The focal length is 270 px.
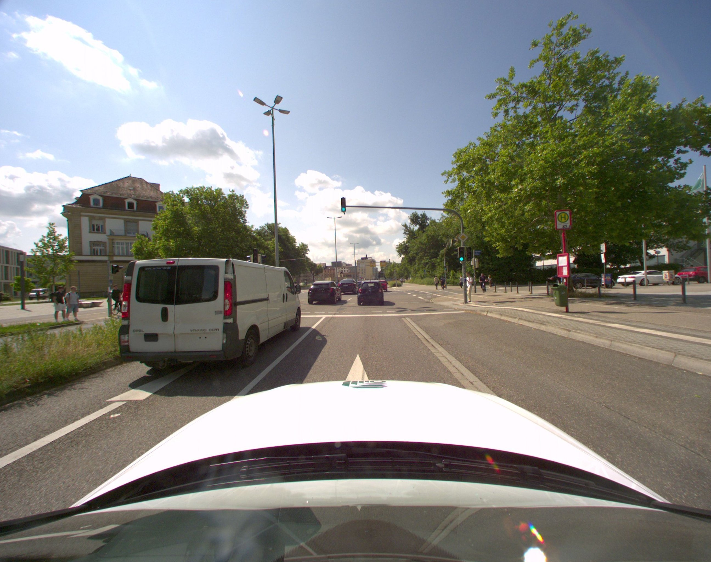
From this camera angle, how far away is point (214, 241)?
35.4 meters

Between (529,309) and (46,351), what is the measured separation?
1212 cm

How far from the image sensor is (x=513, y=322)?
8.28m

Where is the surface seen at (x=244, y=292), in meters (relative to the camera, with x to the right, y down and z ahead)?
(-2.04, 0.23, 4.67)

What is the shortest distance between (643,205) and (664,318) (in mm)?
7624

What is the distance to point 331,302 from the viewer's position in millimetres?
17286

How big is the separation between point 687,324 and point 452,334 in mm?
4874

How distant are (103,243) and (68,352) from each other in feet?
188

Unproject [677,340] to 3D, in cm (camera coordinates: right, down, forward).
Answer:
(561, 106, 471)

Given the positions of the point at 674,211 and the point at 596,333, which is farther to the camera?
the point at 674,211

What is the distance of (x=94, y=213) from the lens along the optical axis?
45.2 meters

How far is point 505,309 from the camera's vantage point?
1004cm

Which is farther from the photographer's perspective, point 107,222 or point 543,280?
point 107,222

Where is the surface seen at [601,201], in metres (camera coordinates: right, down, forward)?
(10.62, -3.41, 11.72)

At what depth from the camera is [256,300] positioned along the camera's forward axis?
5.11 m

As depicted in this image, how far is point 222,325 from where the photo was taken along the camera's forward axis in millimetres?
3966

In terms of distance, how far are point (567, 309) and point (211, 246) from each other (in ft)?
122

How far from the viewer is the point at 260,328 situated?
5280 millimetres

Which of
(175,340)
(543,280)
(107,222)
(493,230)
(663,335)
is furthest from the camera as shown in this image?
(107,222)

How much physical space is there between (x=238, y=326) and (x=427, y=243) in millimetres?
51815

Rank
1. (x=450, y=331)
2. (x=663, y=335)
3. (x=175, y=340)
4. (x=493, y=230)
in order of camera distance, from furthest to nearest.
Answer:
(x=493, y=230), (x=450, y=331), (x=663, y=335), (x=175, y=340)

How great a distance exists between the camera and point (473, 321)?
890 cm

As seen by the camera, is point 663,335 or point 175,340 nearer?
point 175,340
